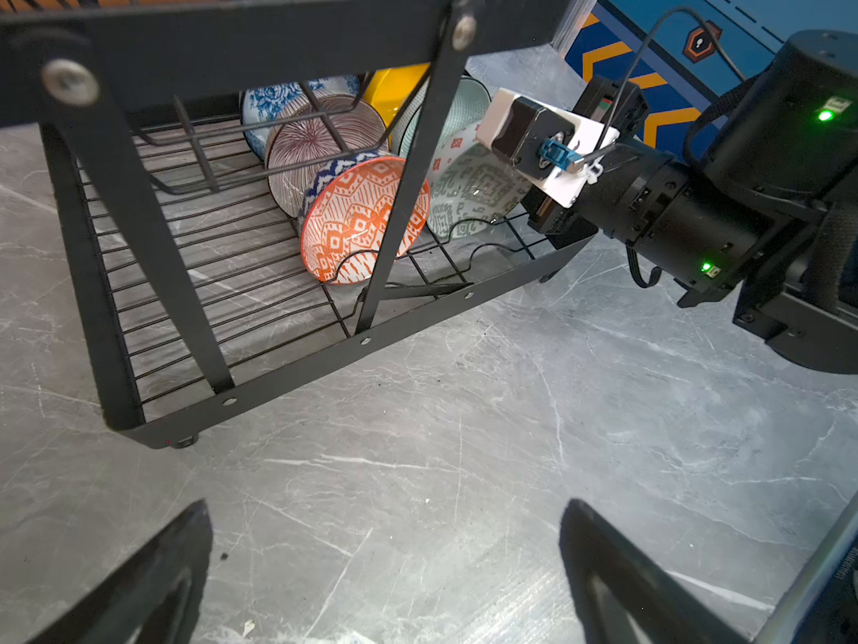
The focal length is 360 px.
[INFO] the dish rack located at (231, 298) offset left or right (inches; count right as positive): -5.2
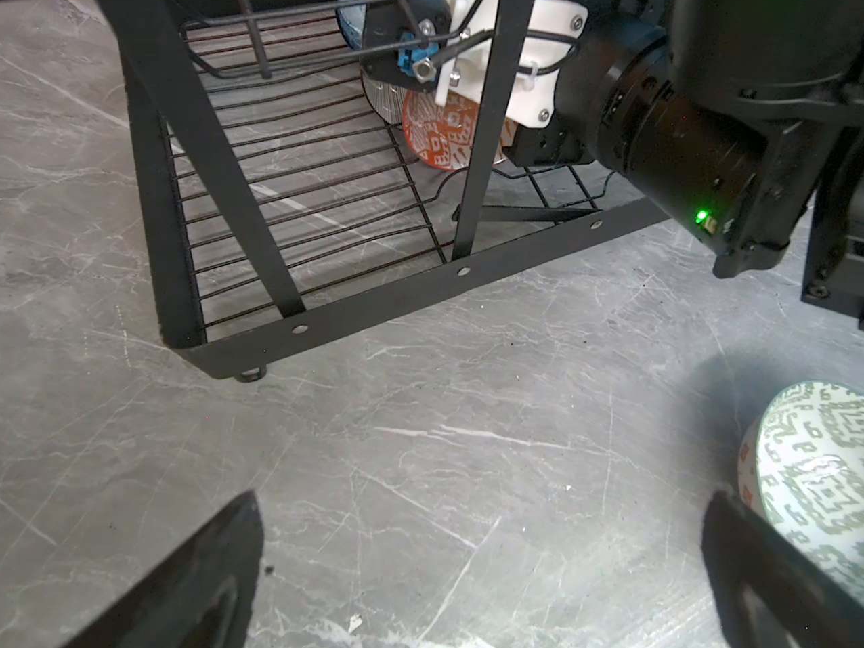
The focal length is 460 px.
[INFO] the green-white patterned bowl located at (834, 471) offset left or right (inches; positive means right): 9.2
